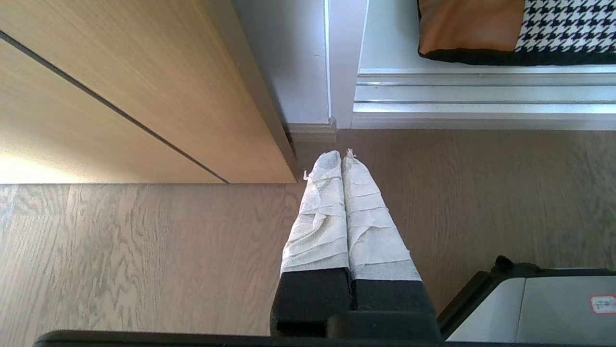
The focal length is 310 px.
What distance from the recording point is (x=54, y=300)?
27.34 inches

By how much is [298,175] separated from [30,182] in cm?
63.5

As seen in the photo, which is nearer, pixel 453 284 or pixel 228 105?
pixel 228 105

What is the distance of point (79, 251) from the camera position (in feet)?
2.327

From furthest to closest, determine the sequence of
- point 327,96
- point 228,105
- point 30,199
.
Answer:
point 30,199 > point 327,96 > point 228,105

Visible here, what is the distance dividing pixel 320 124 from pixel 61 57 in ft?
1.596

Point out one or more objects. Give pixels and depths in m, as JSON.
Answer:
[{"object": "cushion", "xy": [471, 29], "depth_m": 0.591}, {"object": "light wood cabinet", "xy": [145, 97], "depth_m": 0.314}]

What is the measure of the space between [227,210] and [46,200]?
450mm

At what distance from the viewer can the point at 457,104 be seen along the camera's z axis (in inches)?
26.37

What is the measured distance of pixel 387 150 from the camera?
0.729 meters

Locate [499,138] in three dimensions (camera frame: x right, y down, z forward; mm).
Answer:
(442, -91, 719)

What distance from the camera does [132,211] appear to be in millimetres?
719

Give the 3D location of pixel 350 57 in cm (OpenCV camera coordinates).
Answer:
(6.2, -17.9, 46.6)

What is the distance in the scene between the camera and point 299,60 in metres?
0.456

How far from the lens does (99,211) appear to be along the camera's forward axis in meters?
0.724

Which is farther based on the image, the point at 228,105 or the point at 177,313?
the point at 177,313

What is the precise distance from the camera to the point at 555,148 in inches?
27.71

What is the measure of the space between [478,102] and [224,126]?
558 mm
